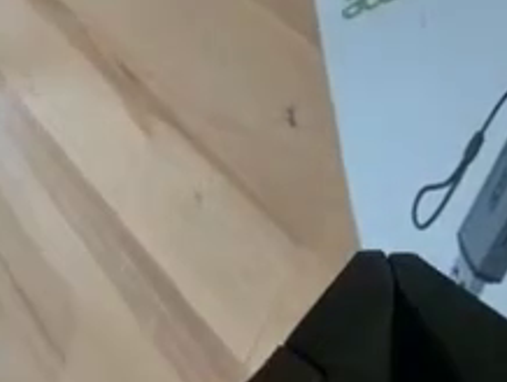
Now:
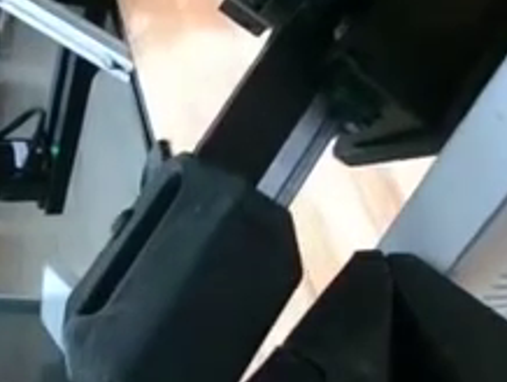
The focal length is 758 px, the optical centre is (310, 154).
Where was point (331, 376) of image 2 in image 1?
on the gripper
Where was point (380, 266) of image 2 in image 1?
on the gripper
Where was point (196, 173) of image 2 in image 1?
moved
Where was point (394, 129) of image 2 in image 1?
moved
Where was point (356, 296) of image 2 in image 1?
on the gripper
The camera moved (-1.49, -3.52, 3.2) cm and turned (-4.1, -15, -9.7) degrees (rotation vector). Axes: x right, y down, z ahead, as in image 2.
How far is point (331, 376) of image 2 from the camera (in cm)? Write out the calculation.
Same point in image 1: it moves with the camera, so can't triangulate
Depth ≈ 6.8 cm
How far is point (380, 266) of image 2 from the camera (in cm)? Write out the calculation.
Same point in image 1: it moves with the camera, so can't triangulate
Depth ≈ 9.9 cm
